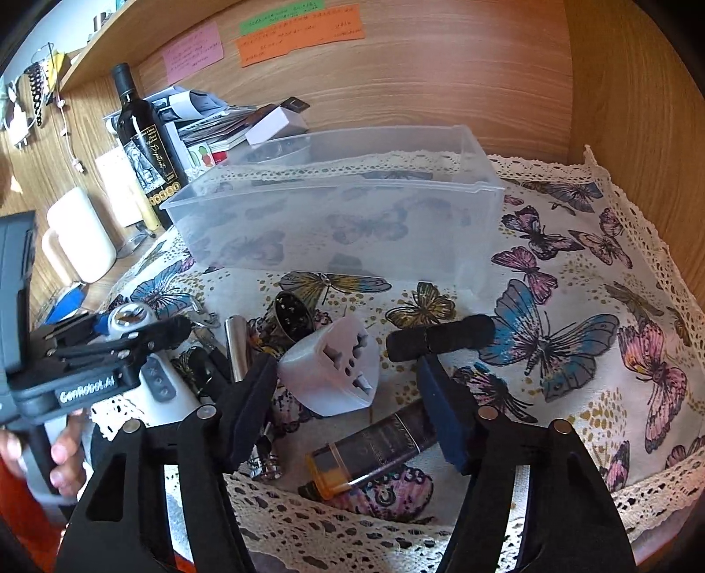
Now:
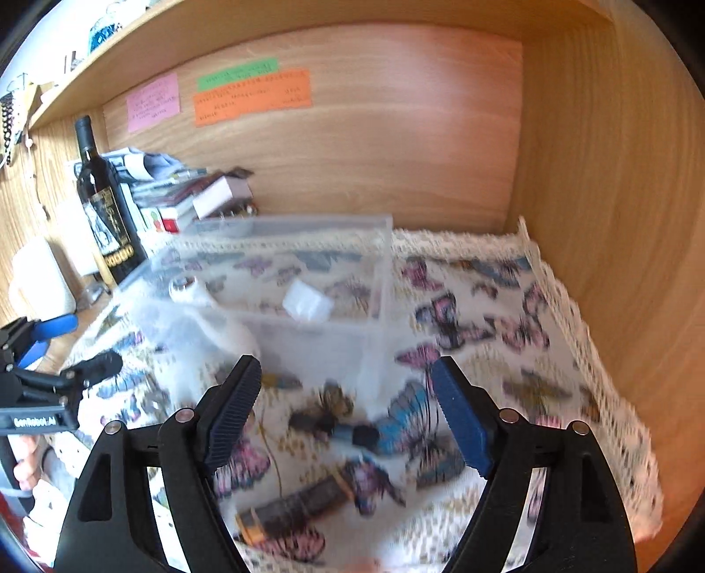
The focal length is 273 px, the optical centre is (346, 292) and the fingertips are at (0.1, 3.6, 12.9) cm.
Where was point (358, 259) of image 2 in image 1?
[430, 177]
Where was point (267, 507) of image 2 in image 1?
[352, 441]
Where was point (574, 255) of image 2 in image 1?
[642, 178]
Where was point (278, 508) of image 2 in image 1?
[367, 443]
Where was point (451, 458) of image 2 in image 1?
[578, 359]
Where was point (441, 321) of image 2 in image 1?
[528, 231]
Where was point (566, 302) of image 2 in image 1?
[642, 222]
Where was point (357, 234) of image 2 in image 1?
[425, 155]
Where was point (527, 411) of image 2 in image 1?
[634, 315]
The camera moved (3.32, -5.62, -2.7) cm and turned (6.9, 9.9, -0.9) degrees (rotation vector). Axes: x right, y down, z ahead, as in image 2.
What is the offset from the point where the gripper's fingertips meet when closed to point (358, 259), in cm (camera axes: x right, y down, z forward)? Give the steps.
Match in image 1: (430, 177)
Lens distortion: too large to triangulate
Depth by eye ≈ 35.1 cm
Right of the camera = (x - centre x) · depth / focal length = (358 - 346) · 35.1 / 273 = 1.5 cm
Down from the camera = (y - centre y) · depth / focal length = (259 - 292) · 35.1 / 273 = -4.2 cm
Offset = (right, down, depth) - fingertips = (1.5, -4.2, 35.1) - (0.1, 3.6, 12.9) = (1.4, -7.8, 22.2) cm
Would the fingertips close on that exact spot? no
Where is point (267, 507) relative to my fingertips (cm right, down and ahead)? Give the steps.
Match in image 1: (352, 441)
Lens distortion: too large to triangulate
Depth by eye ≈ 12.3 cm
Right of the camera ≈ -4.8 cm
Down from the camera ≈ 13.2 cm
Offset = (right, down, depth) - fingertips = (-4.8, 13.2, 12.3) - (0.1, 3.6, 12.9) = (-4.9, 9.6, -0.6) cm
Would the fingertips close on that exact spot? no
